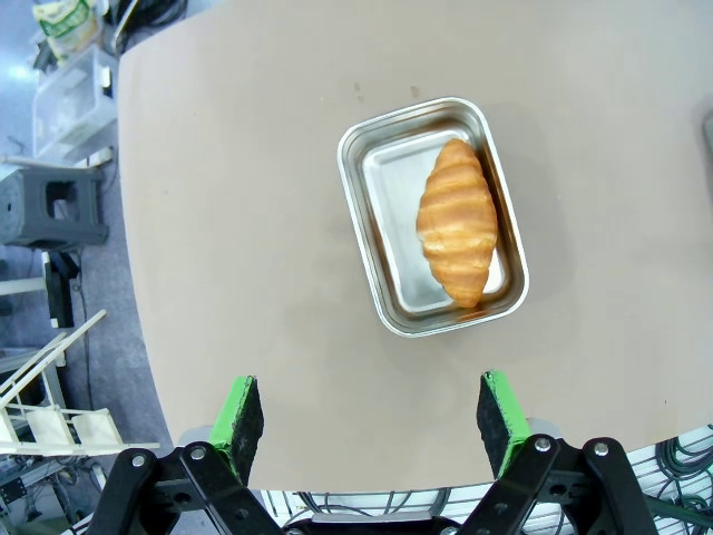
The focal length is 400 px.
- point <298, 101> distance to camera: 0.39 m.
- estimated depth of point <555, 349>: 0.35 m.
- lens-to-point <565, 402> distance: 0.36 m.
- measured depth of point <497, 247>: 0.35 m.
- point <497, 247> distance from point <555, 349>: 0.12 m.
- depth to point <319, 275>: 0.40 m.
